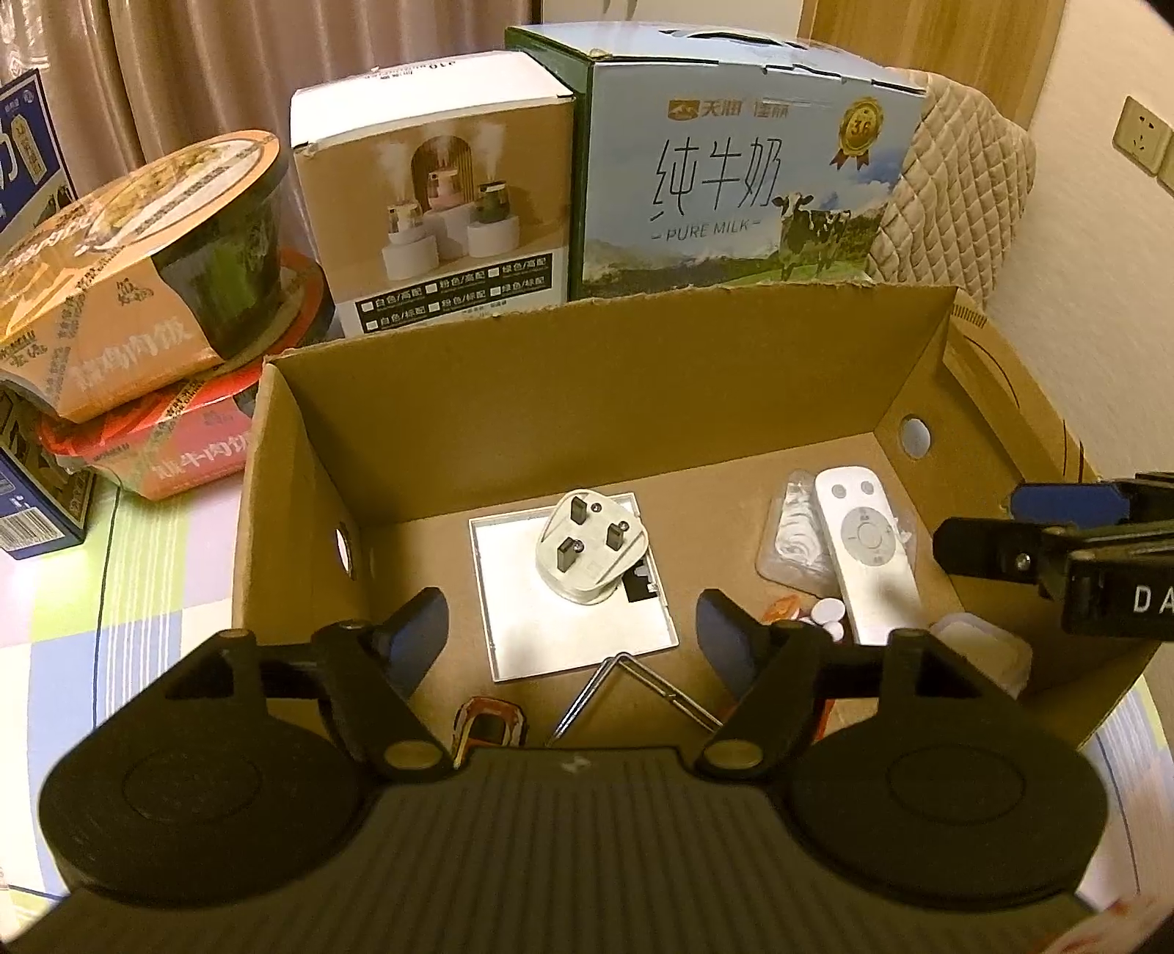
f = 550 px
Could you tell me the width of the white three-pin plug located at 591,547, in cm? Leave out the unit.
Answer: 5.3
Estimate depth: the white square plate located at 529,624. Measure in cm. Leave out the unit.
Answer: 25.1
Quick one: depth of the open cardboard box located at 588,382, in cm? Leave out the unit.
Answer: 22.7
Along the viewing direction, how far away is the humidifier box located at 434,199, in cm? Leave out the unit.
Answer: 22.6
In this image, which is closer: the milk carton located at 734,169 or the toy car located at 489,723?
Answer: toy car
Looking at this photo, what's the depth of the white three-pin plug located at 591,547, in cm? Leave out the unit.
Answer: 25.4
